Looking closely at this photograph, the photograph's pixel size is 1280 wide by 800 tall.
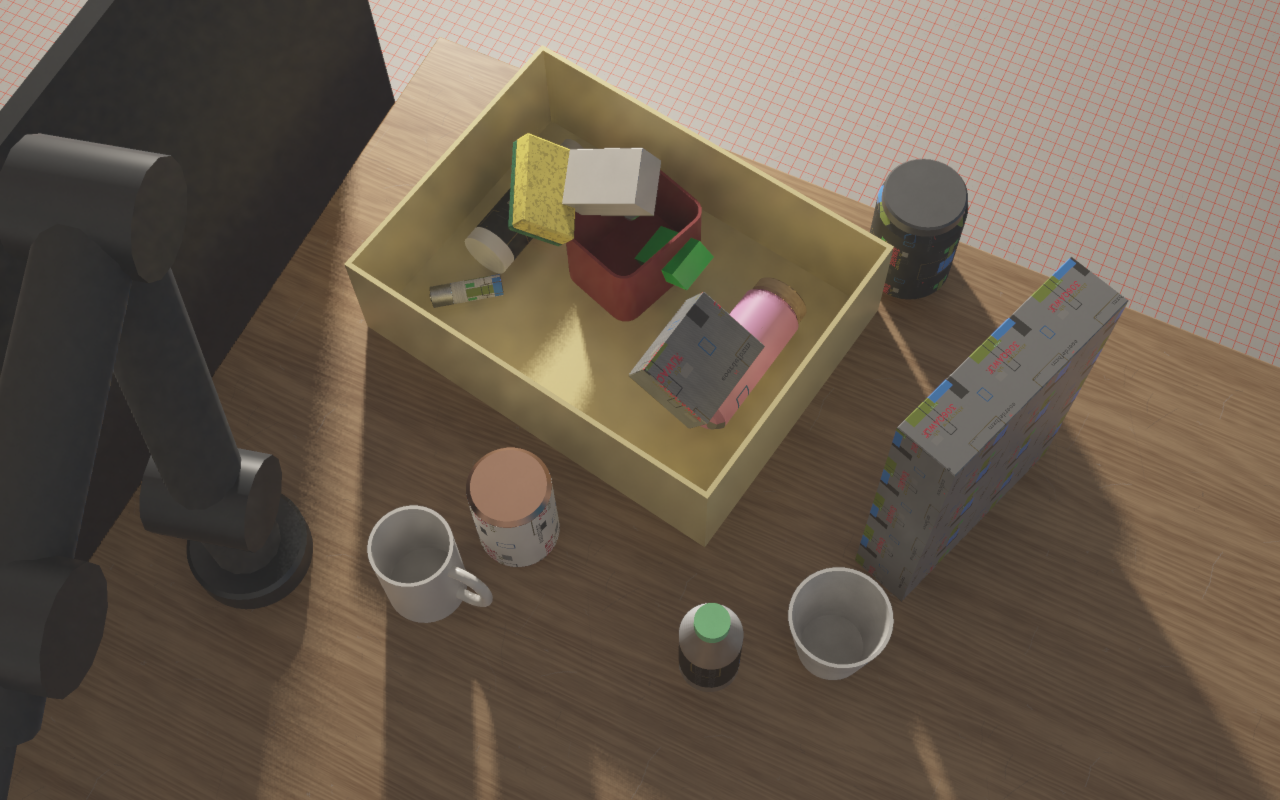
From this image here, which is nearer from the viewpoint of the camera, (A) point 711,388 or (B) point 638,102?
(A) point 711,388

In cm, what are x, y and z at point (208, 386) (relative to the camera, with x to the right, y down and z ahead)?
(-32.1, -1.0, 116.7)

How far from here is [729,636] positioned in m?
1.29

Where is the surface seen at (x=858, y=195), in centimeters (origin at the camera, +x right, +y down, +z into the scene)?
(33.8, -31.7, 242.5)

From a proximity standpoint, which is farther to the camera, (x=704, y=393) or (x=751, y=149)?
(x=751, y=149)

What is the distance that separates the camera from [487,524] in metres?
1.33

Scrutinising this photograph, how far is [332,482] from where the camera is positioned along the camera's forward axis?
146.3cm

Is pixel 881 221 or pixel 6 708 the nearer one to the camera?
pixel 6 708

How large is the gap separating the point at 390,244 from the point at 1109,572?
2.382 feet

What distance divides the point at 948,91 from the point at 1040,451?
3.986 feet

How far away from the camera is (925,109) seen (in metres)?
2.49

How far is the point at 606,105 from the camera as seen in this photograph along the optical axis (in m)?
1.53

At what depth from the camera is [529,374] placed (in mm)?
1504

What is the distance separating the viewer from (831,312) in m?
1.53

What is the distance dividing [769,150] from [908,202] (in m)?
1.06

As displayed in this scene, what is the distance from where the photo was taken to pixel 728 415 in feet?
4.73

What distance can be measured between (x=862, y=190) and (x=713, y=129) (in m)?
0.26

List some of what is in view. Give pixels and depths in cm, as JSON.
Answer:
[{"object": "bin", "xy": [625, 246], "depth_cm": 156.0}]
